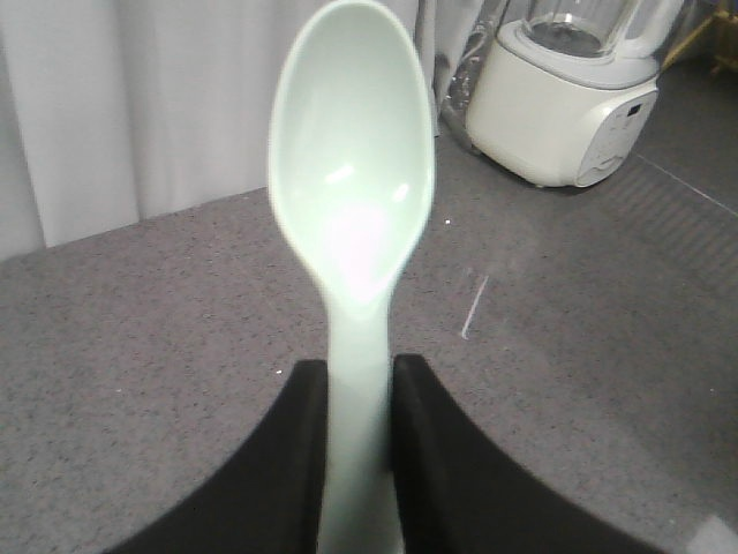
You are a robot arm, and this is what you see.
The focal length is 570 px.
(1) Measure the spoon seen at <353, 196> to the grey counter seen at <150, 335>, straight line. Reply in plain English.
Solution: The direct distance between the spoon seen at <353, 196> and the grey counter seen at <150, 335> works out to 16.8 in.
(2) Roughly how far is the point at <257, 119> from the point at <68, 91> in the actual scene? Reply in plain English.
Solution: The distance separating the point at <257, 119> and the point at <68, 91> is roughly 8.3 in.
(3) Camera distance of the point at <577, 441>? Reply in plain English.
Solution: The distance from the camera to the point at <577, 441> comes out to 20.1 in.
